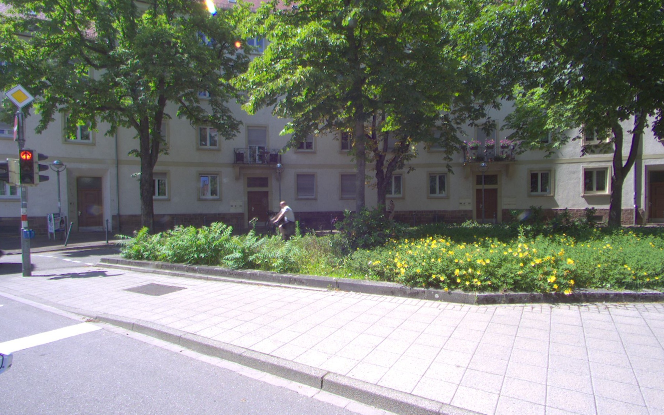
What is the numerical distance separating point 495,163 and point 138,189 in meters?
21.9

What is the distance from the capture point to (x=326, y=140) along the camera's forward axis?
79.3 ft

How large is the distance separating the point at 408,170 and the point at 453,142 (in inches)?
202

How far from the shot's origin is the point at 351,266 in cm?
654

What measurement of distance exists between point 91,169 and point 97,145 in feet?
4.39

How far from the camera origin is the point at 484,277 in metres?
5.10

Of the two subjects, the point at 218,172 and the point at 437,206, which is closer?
the point at 218,172

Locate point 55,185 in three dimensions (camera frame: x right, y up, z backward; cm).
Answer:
(-1480, 113, -1893)

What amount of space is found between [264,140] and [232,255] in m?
17.1

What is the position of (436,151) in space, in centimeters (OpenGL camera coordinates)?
(711, 366, -2433)

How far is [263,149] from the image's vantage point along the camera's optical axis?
22579 mm

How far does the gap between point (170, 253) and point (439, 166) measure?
19514mm

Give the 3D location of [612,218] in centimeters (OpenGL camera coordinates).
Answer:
(1479, -55, -1898)

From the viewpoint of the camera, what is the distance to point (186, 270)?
26.5 ft

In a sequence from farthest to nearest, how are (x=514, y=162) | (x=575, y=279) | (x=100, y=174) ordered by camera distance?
(x=514, y=162), (x=100, y=174), (x=575, y=279)

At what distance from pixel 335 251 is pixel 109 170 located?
17.9m

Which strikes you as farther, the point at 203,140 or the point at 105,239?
the point at 203,140

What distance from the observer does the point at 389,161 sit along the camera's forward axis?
20.9m

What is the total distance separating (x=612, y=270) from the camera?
199 inches

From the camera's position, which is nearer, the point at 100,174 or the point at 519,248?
the point at 519,248

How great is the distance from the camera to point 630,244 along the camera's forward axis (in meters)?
6.60

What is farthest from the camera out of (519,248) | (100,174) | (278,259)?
(100,174)

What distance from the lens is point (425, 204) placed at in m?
24.3
